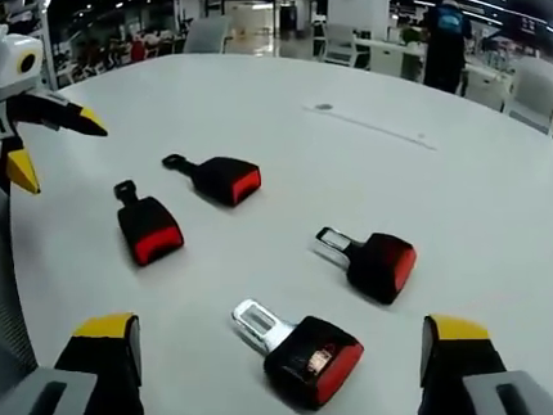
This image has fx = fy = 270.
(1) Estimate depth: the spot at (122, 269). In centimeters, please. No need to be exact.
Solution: about 23 cm
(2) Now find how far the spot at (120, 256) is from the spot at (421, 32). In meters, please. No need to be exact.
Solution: about 4.07 m
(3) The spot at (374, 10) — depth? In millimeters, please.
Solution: about 4055 mm
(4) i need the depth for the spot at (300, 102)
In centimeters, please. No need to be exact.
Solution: about 59 cm
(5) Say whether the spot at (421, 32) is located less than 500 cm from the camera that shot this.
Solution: yep
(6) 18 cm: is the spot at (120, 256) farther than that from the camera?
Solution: yep
